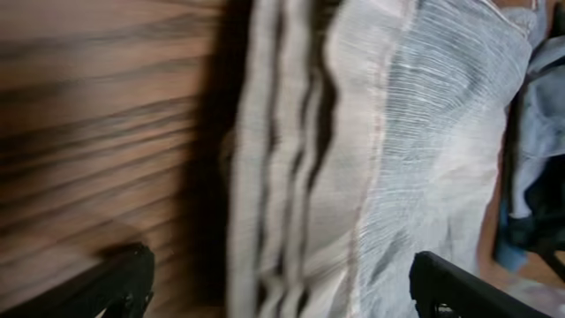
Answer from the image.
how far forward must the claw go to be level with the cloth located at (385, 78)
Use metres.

approx. 0.030 m

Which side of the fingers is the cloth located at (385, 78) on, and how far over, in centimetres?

right 3.6 cm

